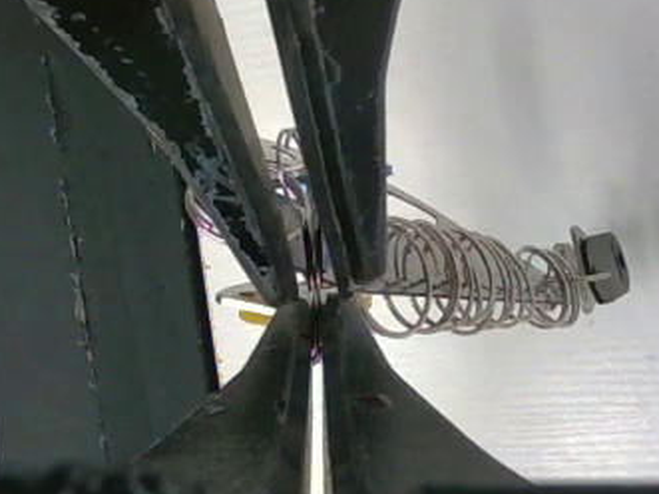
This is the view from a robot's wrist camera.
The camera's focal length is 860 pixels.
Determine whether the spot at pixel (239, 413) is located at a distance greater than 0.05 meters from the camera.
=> yes
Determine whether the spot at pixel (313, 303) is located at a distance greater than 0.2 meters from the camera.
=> no
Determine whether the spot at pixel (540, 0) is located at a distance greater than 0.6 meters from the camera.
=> no
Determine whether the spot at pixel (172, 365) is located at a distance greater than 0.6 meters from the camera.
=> no
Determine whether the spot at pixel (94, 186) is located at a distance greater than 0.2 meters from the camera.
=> yes
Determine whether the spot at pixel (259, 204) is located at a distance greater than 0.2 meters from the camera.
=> no
